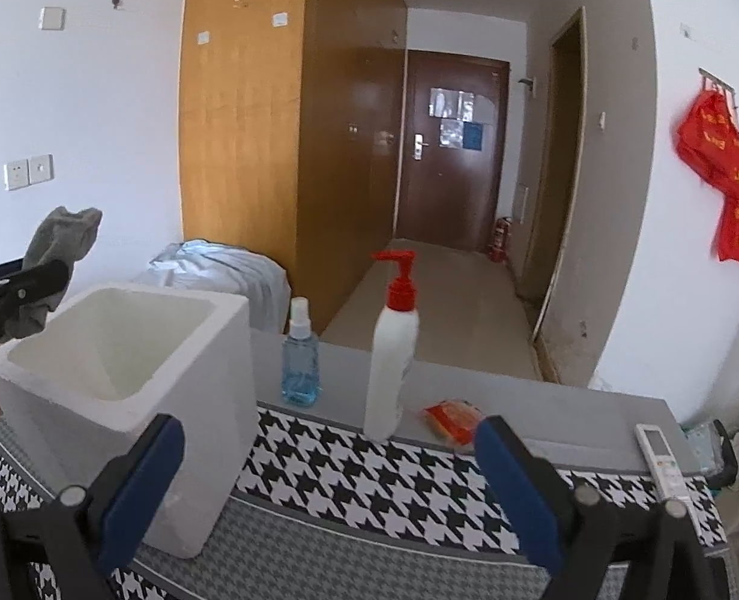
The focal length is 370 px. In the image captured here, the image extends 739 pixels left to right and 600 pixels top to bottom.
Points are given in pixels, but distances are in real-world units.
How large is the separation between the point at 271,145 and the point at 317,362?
114.7cm

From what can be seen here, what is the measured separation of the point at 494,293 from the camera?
2.75 metres

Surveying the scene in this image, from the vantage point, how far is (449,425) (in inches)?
14.85

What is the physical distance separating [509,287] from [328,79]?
2192mm

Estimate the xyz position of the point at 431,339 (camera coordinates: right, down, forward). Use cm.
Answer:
(35.3, 22.4, 206.9)

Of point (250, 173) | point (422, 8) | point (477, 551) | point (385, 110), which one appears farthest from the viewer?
point (422, 8)

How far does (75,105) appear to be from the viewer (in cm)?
78.8

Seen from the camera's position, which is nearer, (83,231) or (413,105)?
(83,231)

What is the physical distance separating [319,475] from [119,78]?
1.44 meters

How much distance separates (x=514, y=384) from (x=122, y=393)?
1.598 ft

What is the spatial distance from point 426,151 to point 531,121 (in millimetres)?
1126

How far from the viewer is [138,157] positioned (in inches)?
45.51

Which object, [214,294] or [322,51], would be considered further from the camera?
[322,51]

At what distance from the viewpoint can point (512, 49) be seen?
2832mm

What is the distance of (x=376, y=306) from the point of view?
7.764 feet

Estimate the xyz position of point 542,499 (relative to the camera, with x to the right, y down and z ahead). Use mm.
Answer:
(41, 45, 69)

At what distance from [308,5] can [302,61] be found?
0.26 m

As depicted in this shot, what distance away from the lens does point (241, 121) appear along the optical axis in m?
1.27

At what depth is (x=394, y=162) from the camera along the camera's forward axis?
3332 millimetres

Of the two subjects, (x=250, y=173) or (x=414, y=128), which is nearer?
(x=250, y=173)

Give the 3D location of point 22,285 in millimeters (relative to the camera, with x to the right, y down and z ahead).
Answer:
(-181, -10, 129)

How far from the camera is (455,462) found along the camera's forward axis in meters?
0.35

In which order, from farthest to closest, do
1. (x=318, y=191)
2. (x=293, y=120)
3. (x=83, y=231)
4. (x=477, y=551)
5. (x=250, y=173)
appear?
(x=318, y=191)
(x=250, y=173)
(x=293, y=120)
(x=477, y=551)
(x=83, y=231)
